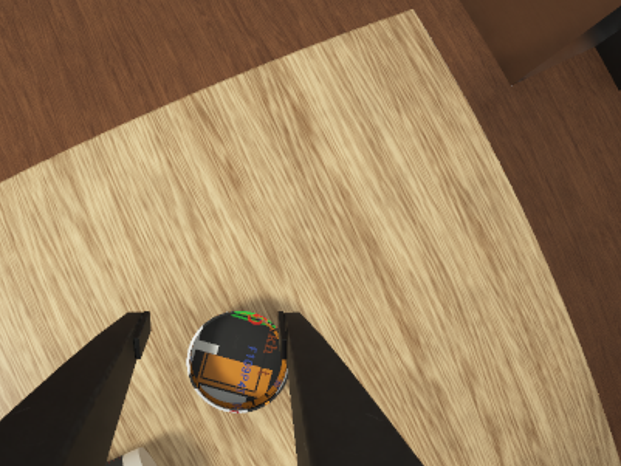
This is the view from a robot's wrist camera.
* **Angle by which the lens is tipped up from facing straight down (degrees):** 14
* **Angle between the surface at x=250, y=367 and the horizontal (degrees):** 0
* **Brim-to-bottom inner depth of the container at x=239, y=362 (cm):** 2.7
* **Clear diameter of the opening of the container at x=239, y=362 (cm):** 7.9
